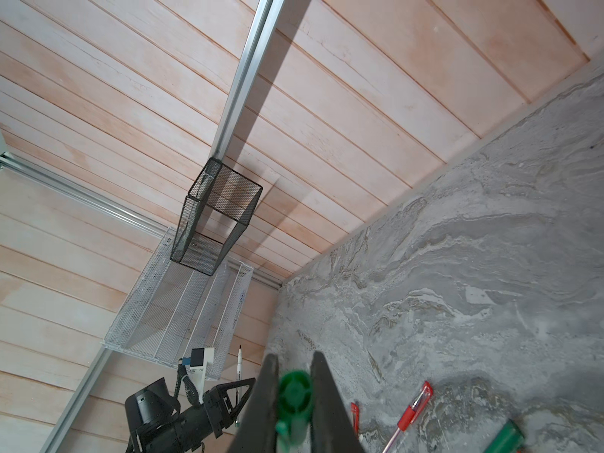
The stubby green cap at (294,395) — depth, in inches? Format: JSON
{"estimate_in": 3}
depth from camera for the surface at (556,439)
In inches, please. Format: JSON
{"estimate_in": 9}
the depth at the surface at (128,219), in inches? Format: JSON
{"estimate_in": 33}
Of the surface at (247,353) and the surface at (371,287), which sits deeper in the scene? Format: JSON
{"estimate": "surface at (247,353)"}
